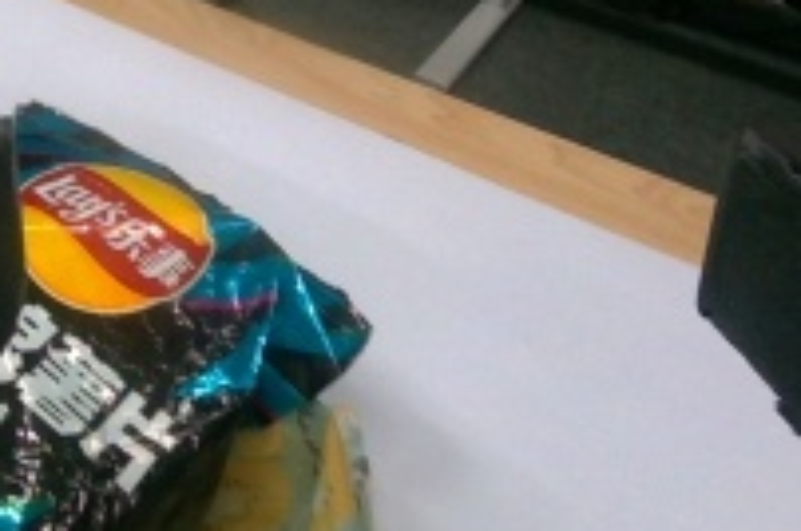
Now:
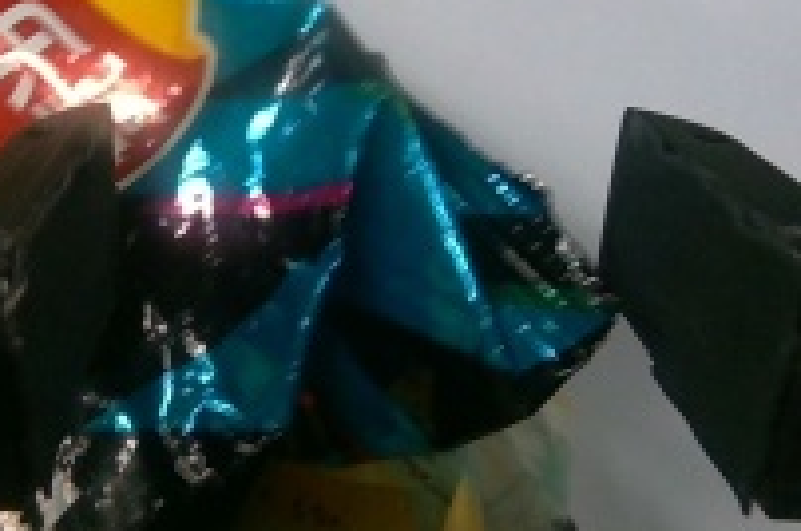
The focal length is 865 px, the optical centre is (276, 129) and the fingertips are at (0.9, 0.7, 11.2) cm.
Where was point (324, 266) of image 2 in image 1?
[263, 331]
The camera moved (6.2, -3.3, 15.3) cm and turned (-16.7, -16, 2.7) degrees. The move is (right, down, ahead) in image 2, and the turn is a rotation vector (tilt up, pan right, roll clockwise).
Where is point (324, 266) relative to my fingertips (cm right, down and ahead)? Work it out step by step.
Same point in image 1: (263, 331)
Lens distortion: small
Corrected for the turn = (263, 331) rotated by (16.7, 16, -2.7) degrees = (513, 71)
Parallax in y = 71 - 266 = -195 px
Pixels from centre = 71 - 129 = -58 px
Depth = (focal length * move down - pixels from centre * move ahead) / parallax = (865 * (-3.3) - (-58) * 15.3) / (-195) = (-2854.5 - (-887.4)) / (-195) = -1967.1 / (-195) = 10.1 cm
Right of the camera = (x - centre x) * depth / focal length = (324 - 276) * 10.1 / 865 = 0.6 cm
Down from the camera = (y - centre y) * depth / focal length = (266 - 129) * 10.1 / 865 = 1.6 cm
From the fingertips = (right, down, depth) - fingertips = (0.6, 1.6, 10.1) - (0.9, 0.7, 11.2) = (-0.3, 0.9, -1.1) cm
Between the fingers? yes
